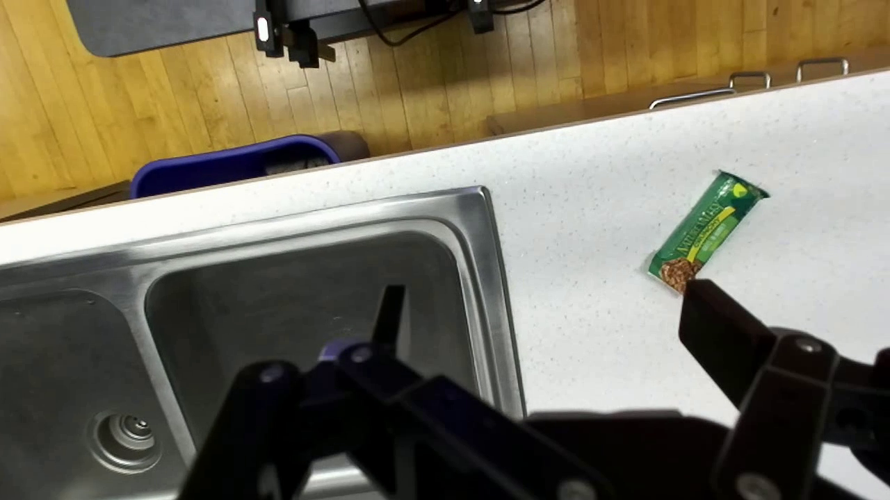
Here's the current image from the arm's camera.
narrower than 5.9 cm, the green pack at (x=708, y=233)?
yes
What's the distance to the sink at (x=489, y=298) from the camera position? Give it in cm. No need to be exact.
around 56 cm
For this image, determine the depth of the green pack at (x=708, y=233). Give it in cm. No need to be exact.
around 51 cm
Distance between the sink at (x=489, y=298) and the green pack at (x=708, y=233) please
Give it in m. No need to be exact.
around 0.23 m
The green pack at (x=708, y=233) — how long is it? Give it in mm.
around 128 mm
